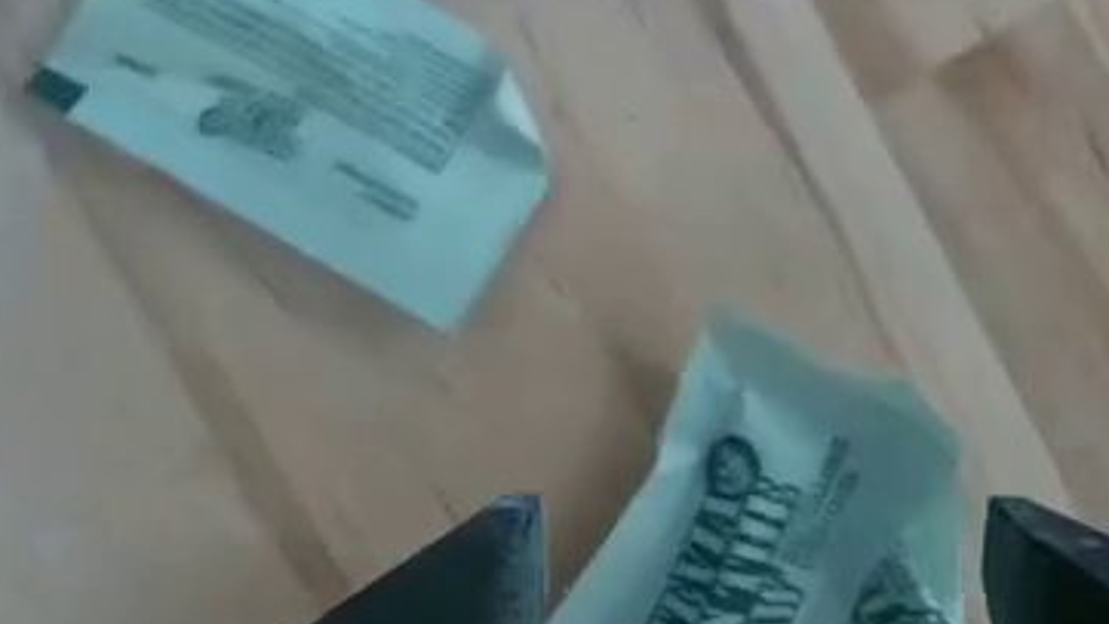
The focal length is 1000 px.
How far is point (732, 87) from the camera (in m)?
0.127
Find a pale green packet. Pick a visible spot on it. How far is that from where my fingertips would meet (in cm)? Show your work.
Where the fingertips would meet: pixel (778, 532), depth ≈ 10.9 cm
Pale green packet: pixel (800, 468), depth ≈ 12.6 cm
Forward = object depth - fingertip depth = 12.6 - 10.9 = 1.7 cm
Right of the fingertips ≈ 0.4 cm
Down from the fingertips ≈ -0.5 cm
Distance = √(forward² + right² + down²) = √(1.7² + 0.4² + (-0.5)²) = 1.8 cm
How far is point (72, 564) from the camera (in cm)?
13.0
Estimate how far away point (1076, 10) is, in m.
0.126
